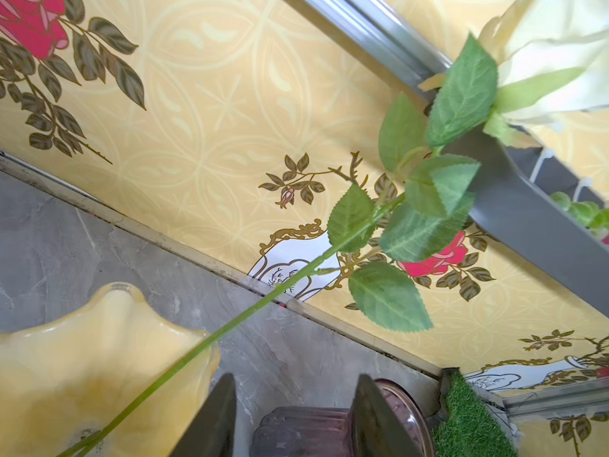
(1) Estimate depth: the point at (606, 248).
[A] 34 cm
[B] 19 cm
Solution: B
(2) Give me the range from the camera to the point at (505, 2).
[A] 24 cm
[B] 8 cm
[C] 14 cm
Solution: A
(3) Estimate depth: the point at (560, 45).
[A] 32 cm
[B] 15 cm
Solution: B
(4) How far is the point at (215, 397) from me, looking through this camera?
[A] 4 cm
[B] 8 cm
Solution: B
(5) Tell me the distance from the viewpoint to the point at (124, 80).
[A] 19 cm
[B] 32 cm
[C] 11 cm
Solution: B
